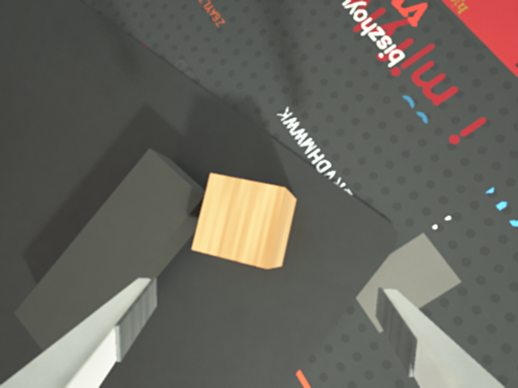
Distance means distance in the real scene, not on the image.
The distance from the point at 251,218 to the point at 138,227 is 3 inches.
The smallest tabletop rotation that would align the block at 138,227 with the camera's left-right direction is 49 degrees.
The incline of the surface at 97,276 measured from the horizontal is 0 degrees.
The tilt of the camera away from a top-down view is 16 degrees.
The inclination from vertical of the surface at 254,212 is 90 degrees.
